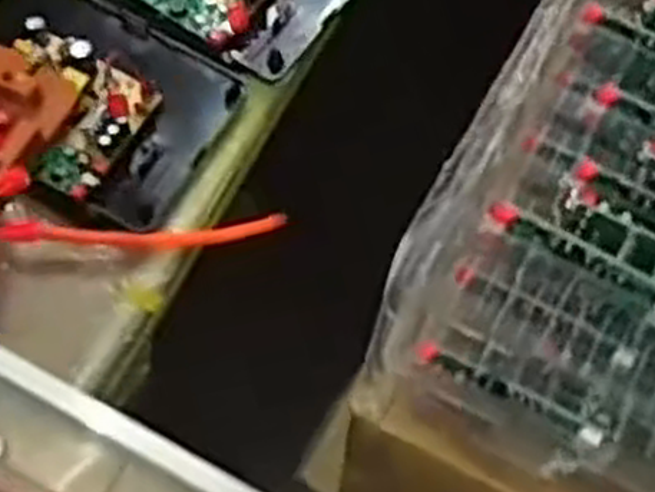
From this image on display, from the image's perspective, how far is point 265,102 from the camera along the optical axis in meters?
0.746

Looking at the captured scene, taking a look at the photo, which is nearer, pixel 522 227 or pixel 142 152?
pixel 522 227

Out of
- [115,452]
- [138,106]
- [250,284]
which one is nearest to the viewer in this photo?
[115,452]

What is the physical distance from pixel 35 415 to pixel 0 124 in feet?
0.477

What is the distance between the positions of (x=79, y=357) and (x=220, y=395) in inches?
13.91

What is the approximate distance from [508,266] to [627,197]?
6.9 cm

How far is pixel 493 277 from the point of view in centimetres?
57.8

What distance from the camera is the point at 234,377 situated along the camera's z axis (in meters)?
1.020

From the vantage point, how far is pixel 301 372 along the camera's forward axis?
1.033 m

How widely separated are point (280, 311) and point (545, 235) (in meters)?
0.494

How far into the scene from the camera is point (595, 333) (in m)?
0.569

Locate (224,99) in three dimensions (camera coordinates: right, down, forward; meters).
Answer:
(-0.068, -0.096, 0.736)

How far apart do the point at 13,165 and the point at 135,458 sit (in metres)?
0.153

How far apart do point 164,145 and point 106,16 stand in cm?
10.8

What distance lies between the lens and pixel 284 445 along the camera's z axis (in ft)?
3.373

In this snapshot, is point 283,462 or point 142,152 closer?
point 142,152

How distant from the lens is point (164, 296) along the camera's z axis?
702 mm

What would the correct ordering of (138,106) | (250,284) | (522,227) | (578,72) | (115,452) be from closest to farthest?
(115,452)
(522,227)
(578,72)
(138,106)
(250,284)

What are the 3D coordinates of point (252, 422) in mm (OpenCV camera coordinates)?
(-68, 160, 1027)

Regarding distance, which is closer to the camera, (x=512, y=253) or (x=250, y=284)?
(x=512, y=253)

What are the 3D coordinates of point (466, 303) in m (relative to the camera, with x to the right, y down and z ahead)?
(0.071, 0.029, 0.577)

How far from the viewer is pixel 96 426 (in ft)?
1.684

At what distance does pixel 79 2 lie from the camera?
0.769 metres
